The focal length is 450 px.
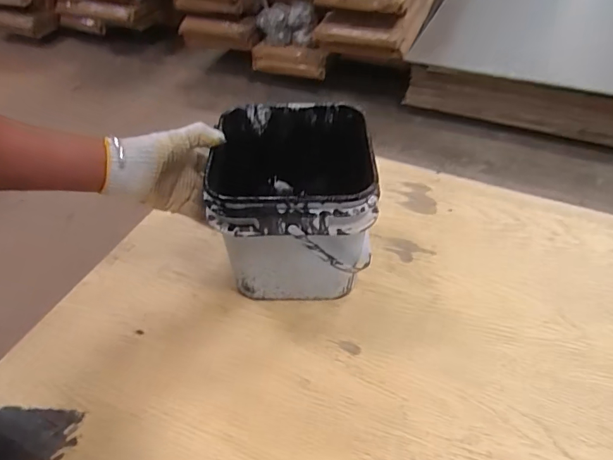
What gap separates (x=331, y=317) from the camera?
2.042 feet

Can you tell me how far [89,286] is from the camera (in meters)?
0.67

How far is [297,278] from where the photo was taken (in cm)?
60.3

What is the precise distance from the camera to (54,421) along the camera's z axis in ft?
1.73

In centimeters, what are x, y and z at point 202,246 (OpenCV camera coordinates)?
(-16.7, 2.6, 71.6)

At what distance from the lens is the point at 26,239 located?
1.52m

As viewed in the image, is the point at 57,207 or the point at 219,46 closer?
the point at 57,207

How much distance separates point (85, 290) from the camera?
664 mm

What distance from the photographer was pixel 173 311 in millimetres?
631

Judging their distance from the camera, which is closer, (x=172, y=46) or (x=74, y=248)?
(x=74, y=248)

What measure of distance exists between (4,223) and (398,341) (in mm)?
1482

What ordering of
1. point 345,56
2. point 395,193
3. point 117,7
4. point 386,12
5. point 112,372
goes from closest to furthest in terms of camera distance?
point 112,372 → point 395,193 → point 386,12 → point 345,56 → point 117,7

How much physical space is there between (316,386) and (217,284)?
0.21m

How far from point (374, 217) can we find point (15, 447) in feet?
1.60

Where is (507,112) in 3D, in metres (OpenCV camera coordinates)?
(0.911, -0.534, 2.032)

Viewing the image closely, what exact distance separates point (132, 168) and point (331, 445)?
390mm

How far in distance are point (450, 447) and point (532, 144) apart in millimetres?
1841

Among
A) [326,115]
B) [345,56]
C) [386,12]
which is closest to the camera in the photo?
[326,115]

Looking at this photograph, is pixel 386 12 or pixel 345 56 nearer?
pixel 386 12

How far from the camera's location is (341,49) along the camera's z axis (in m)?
2.14

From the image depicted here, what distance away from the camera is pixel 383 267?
685mm

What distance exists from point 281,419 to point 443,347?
0.753ft

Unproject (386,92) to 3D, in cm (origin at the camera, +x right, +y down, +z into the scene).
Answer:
(39.4, -67.9, 221.4)
